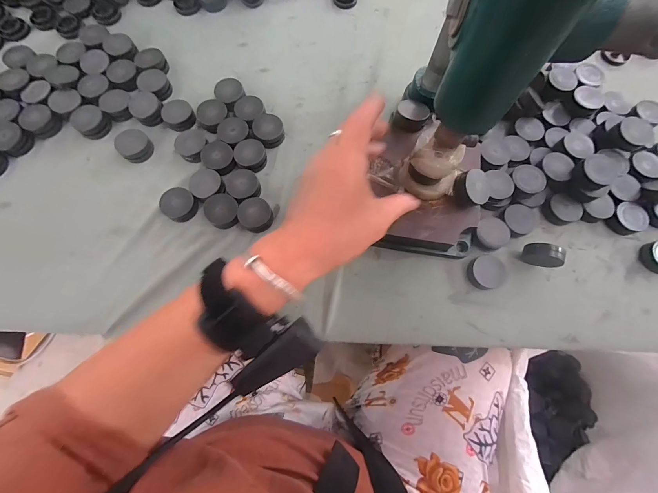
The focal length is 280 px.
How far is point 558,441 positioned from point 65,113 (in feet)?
2.986

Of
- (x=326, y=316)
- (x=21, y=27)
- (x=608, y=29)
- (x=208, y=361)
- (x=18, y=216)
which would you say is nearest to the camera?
(x=608, y=29)

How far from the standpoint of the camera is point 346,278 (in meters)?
0.277

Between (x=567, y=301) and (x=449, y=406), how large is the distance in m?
0.160

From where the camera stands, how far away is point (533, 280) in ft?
0.940

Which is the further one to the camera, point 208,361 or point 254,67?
point 254,67

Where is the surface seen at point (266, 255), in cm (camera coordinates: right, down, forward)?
(-4.3, 0.6, 19.3)

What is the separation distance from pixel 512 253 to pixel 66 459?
1.222 ft

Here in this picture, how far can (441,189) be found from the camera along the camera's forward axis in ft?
0.871

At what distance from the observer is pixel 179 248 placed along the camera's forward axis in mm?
288

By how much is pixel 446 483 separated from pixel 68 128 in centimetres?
56.1

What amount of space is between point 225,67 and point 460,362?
450mm

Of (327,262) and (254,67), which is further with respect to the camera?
(254,67)

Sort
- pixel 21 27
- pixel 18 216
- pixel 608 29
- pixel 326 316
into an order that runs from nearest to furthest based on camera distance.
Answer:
pixel 608 29 < pixel 326 316 < pixel 18 216 < pixel 21 27

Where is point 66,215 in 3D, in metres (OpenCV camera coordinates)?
(-0.272, -0.032, 0.294)

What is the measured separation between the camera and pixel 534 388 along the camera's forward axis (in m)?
0.554

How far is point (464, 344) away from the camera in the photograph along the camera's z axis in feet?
0.868

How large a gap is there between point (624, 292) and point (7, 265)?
2.053ft

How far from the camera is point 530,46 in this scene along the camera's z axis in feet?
0.446

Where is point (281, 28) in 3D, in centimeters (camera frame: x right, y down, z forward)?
(-6.3, -28.8, 37.5)

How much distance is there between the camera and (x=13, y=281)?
0.949 ft

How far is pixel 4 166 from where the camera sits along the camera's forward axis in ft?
1.005

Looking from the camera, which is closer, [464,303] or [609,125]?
[464,303]
